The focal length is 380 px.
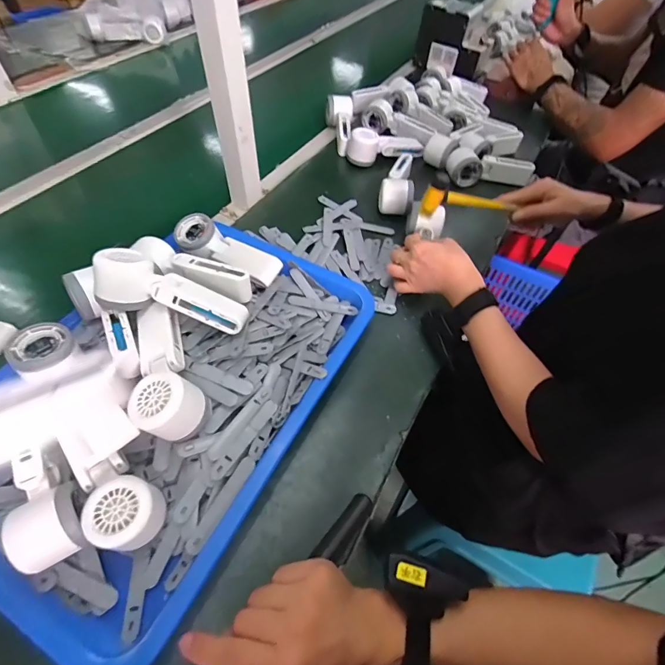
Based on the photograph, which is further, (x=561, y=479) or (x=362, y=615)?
(x=561, y=479)

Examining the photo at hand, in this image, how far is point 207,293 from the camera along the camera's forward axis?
438 mm

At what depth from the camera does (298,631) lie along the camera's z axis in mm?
287

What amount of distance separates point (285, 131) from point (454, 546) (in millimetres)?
1961

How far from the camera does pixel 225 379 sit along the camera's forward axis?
418 mm

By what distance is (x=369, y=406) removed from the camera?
0.478 m

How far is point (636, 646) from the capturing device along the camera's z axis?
30.9 centimetres

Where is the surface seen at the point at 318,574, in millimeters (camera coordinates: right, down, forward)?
(-12, 199, 317)

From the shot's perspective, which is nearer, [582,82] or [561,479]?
[561,479]

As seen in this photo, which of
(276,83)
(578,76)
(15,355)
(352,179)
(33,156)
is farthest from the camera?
(276,83)

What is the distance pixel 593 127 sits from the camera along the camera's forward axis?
2.848 feet

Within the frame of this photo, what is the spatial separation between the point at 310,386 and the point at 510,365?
0.743 ft

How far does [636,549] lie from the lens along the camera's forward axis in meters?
0.522

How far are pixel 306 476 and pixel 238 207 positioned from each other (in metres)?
0.484

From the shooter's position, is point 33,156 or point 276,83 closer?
point 33,156

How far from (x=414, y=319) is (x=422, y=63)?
97.0cm

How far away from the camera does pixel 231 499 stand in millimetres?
375

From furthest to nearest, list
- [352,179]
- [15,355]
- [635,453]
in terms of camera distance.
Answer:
[352,179], [635,453], [15,355]

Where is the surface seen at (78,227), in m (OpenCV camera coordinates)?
(-1.038, -0.427, 1.572)

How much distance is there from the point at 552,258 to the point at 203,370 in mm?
1173

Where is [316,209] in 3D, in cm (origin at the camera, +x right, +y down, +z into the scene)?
(-2.8, -22.1, 68.8)

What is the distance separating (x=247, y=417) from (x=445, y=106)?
87.2 centimetres

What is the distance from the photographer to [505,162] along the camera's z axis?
0.766 meters
